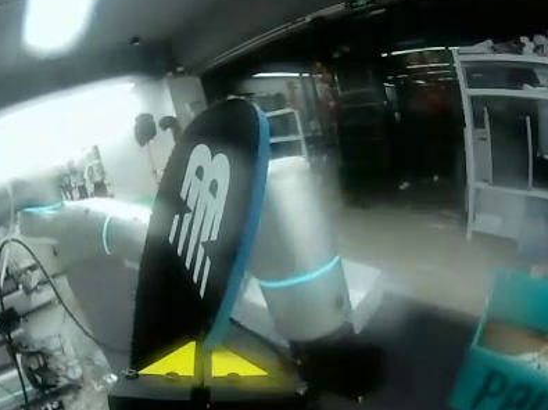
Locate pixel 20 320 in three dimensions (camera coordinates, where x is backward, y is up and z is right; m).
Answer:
(-1.504, -0.883, -1.936)

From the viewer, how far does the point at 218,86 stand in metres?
5.13

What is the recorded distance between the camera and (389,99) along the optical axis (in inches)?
144.85

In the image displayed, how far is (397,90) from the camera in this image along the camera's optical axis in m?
3.55

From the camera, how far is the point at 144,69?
169.64 inches

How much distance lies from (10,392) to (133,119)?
13.890 feet

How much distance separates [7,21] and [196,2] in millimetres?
2434

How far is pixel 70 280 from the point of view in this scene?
1.18 metres

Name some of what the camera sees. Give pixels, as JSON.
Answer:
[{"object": "insole", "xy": [196, 236]}]

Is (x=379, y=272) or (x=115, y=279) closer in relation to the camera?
(x=379, y=272)

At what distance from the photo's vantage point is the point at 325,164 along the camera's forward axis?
12.219ft

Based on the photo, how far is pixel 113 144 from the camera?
397.2 centimetres

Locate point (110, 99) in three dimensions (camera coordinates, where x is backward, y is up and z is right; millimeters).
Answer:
(-3911, 1771, -2479)

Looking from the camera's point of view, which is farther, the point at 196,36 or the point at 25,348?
the point at 196,36

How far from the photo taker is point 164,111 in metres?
4.62

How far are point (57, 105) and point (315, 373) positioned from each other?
467.9 centimetres

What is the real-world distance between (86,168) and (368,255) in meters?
2.33

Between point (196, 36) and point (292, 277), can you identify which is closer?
point (292, 277)
